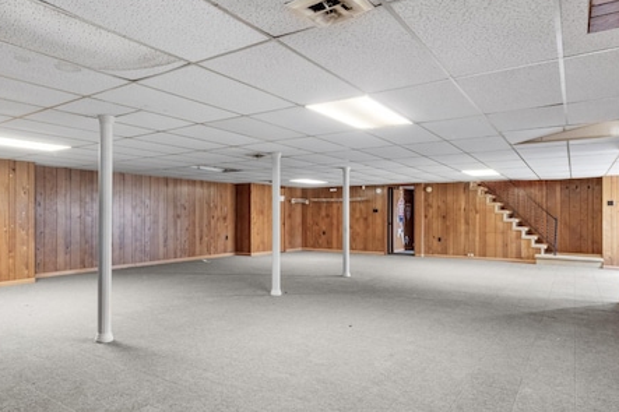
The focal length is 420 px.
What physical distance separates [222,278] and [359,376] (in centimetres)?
531

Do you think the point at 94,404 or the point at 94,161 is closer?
the point at 94,404

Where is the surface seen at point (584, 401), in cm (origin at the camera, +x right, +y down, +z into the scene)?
(187, 134, 306)

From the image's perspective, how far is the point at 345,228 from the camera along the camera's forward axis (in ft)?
30.3

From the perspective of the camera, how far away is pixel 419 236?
44.7 ft

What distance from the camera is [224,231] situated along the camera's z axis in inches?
500

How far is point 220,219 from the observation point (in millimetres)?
12535

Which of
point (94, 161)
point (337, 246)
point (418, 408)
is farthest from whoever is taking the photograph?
point (337, 246)

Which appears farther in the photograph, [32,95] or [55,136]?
[55,136]

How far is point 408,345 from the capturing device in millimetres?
4171

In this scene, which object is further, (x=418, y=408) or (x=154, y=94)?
(x=154, y=94)

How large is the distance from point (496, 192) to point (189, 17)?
43.8ft

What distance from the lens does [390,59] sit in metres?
2.81

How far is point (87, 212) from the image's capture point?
9.05m

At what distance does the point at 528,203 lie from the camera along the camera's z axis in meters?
13.5

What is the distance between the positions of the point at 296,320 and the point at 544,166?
696 cm

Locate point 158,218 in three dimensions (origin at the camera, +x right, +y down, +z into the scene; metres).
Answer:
(-3.91, 0.33, 10.59)

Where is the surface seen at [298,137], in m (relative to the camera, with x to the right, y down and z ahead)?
(-0.17, -0.90, 5.57)

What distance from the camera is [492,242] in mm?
12758

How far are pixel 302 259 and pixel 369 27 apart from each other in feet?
33.3

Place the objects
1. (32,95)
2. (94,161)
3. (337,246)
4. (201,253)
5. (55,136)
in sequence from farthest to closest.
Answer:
(337,246) → (201,253) → (94,161) → (55,136) → (32,95)

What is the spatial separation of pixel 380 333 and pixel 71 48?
3.83 metres

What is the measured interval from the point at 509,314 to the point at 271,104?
13.4 feet
